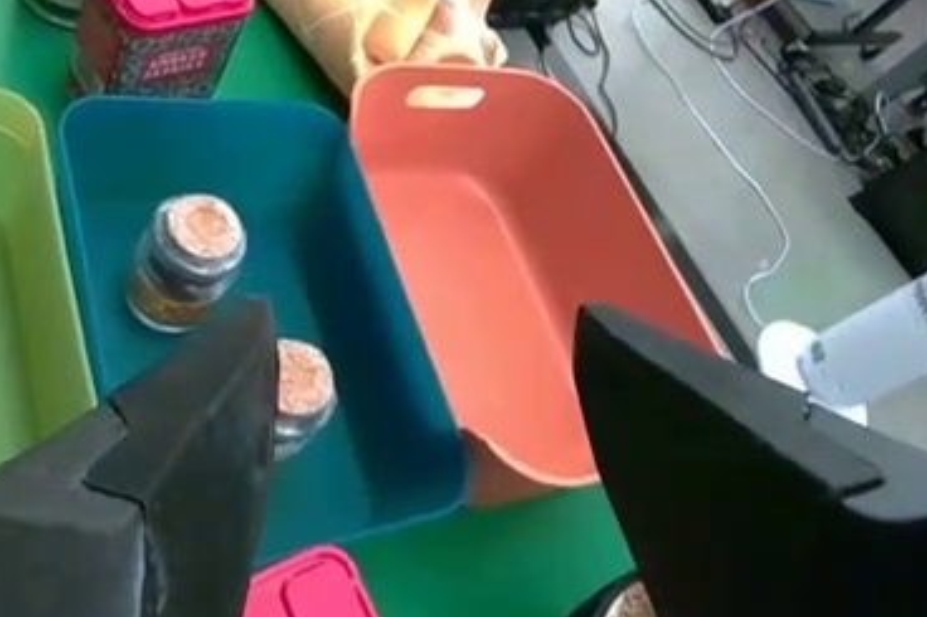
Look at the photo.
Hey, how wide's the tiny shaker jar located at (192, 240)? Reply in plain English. The tiny shaker jar located at (192, 240) is roughly 0.038 m across.
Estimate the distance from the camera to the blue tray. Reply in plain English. From the lens, the blue tray is about 0.380 m away.
